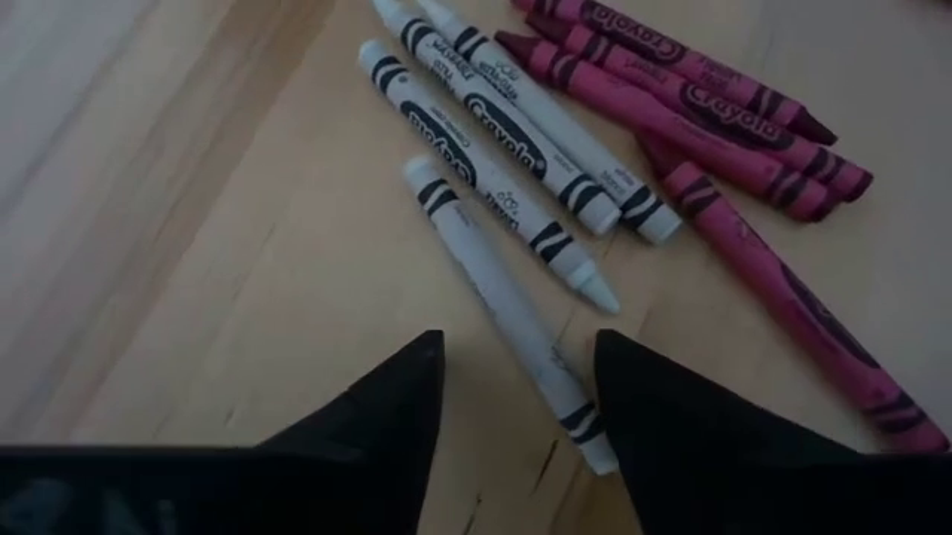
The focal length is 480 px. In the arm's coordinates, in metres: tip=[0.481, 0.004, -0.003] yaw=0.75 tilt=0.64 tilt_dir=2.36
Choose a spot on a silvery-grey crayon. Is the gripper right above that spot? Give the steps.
Silvery-grey crayon: pixel (530, 339)
Going straight down, the gripper lands at: (523, 356)
Error right in the picture ≈ 0.001 m
Error up in the picture ≈ 0.004 m
Picture right, in the arm's axes = (cos(yaw), sin(yaw)) = (cos(0.75), sin(0.75)) = (0.732, 0.682)
Picture up, in the arm's axes = (-sin(yaw), cos(yaw)) = (-0.682, 0.732)
Move = error right × picture right + error up × picture up = 0.001 × (0.732, 0.682) + 0.004 × (-0.682, 0.732) = (-0.002, 0.004) m
Goal = tip + move = (0.481, 0.004) + (-0.002, 0.004) = (0.479, 0.008) m
Distance to move = √((-0.002)² + 0.004²) = 0.004 m
Lined up (within 0.02 m)? 0.004 < 0.02, so yes
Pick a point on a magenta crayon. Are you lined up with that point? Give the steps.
Magenta crayon: pixel (643, 39)
Going straight down, the gripper lands at: (523, 356)
Error right in the picture ≈ 0.032 m
Error up in the picture ≈ 0.078 m
Picture right, in the arm's axes = (cos(yaw), sin(yaw)) = (cos(0.75), sin(0.75)) = (0.732, 0.682)
Picture up, in the arm's axes = (-sin(yaw), cos(yaw)) = (-0.682, 0.732)
Move = error right × picture right + error up × picture up = 0.032 × (0.732, 0.682) + 0.078 × (-0.682, 0.732) = (-0.030, 0.079) m
Goal = tip + move = (0.481, 0.004) + (-0.030, 0.079) = (0.451, 0.083) m
Distance to move = √((-0.030)² + 0.079²) = 0.085 m
Lined up (within 0.02 m)? 0.085 ≥ 0.02, so no
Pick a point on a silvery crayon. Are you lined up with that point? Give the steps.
Silvery crayon: pixel (649, 217)
Going straight down, the gripper lands at: (523, 356)
Error right in the picture ≈ 0.029 m
Error up in the picture ≈ 0.031 m
Picture right, in the arm's axes = (cos(yaw), sin(yaw)) = (cos(0.75), sin(0.75)) = (0.732, 0.682)
Picture up, in the arm's axes = (-sin(yaw), cos(yaw)) = (-0.682, 0.732)
Move = error right × picture right + error up × picture up = 0.029 × (0.732, 0.682) + 0.031 × (-0.682, 0.732) = (0.000, 0.042) m
Goal = tip + move = (0.481, 0.004) + (0.000, 0.042) = (0.481, 0.046) m
Distance to move = √(0.000² + 0.042²) = 0.042 m
Lined up (within 0.02 m)? 0.042 ≥ 0.02, so no
